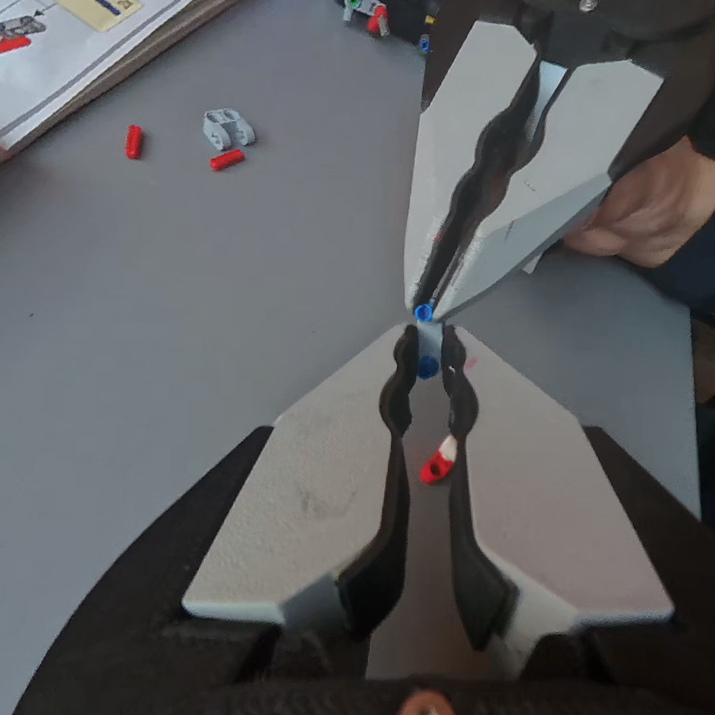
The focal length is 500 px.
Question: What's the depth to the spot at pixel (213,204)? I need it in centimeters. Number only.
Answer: 21.3

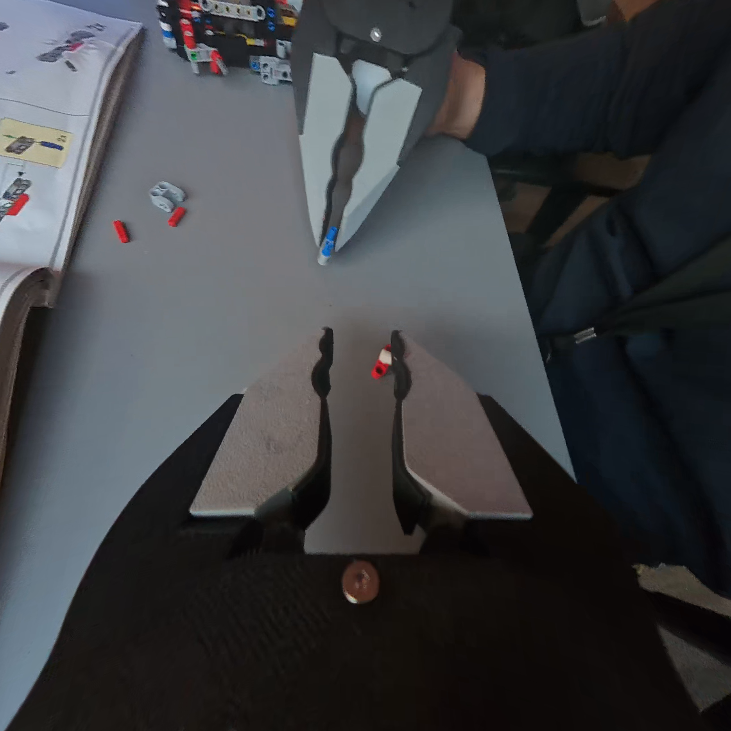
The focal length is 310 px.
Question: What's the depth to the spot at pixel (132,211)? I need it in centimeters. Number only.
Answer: 20.3

